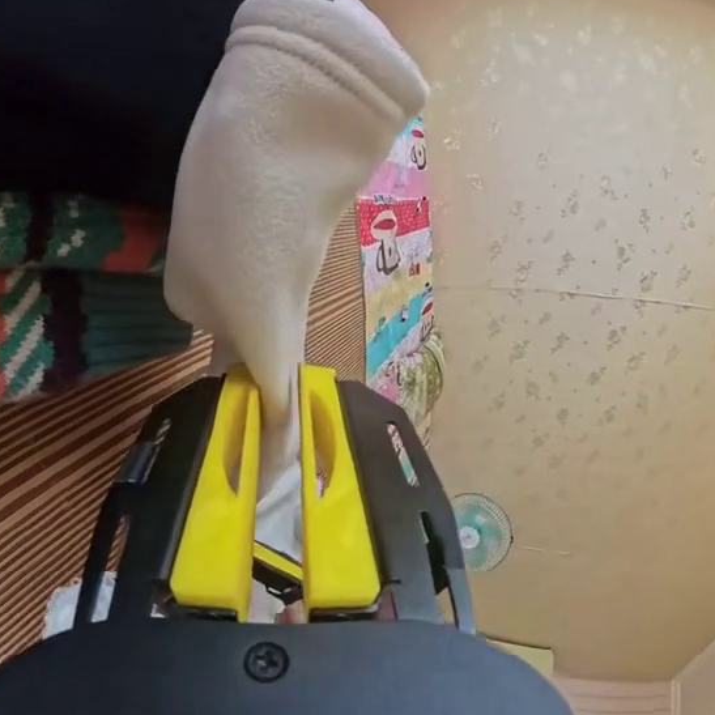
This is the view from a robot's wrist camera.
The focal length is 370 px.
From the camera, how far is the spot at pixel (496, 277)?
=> The spot at pixel (496, 277) sits about 1506 mm away.
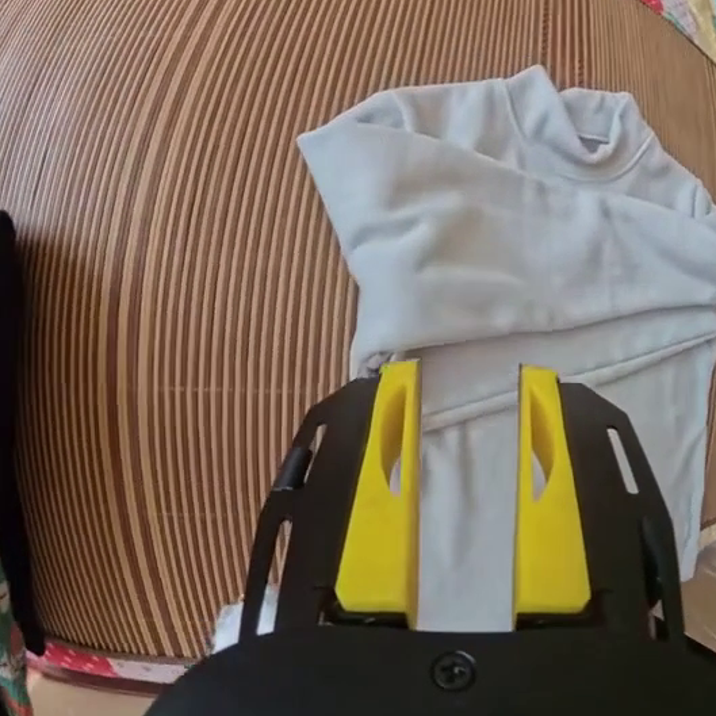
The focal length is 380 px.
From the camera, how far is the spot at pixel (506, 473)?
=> The spot at pixel (506, 473) sits about 326 mm away.
